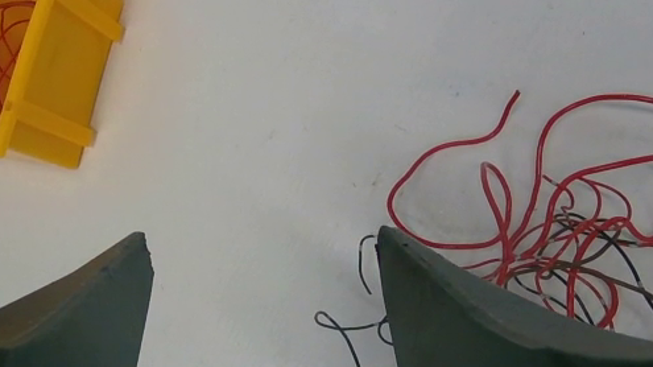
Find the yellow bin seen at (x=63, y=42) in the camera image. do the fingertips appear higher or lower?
Lower
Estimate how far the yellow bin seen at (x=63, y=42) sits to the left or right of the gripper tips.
Left by 14.6 cm
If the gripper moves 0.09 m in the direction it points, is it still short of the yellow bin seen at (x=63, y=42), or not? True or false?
True
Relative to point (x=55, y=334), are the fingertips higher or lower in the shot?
Higher
